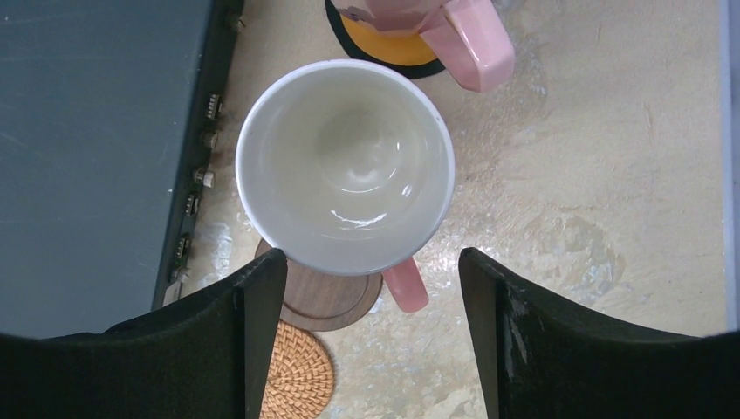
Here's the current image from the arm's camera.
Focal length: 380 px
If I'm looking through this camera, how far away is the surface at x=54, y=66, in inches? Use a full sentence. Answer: The z-distance from the camera to the surface at x=54, y=66 is 7.7 in.
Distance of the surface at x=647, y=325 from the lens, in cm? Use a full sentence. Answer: The range from the camera to the surface at x=647, y=325 is 27.7 cm.
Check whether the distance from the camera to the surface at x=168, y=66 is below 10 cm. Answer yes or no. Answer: no
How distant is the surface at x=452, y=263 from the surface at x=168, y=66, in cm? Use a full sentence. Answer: The Euclidean distance from the surface at x=168, y=66 to the surface at x=452, y=263 measures 20.8 cm.
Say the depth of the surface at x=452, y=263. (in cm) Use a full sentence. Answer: The surface at x=452, y=263 sits 26.6 cm from the camera.
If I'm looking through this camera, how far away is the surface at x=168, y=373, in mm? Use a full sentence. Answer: The camera is separated from the surface at x=168, y=373 by 65 mm.
